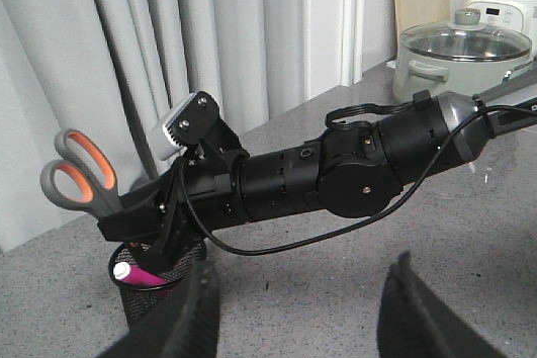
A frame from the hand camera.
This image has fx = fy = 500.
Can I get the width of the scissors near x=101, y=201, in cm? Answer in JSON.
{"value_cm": 5.9}
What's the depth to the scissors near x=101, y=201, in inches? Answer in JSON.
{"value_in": 16.9}
